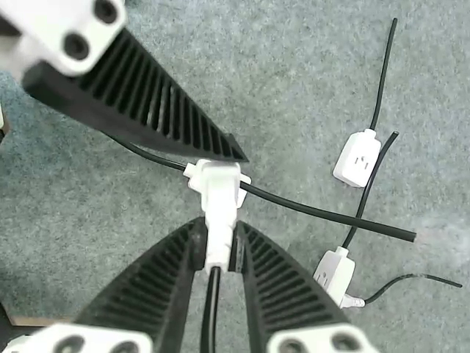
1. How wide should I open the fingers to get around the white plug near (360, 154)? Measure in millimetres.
34 mm
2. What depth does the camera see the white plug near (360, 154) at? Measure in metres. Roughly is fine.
0.32 m
